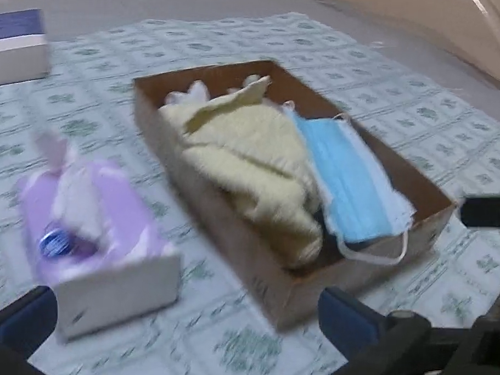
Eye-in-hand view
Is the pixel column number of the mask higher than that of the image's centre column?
yes
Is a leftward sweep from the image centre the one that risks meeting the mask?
no
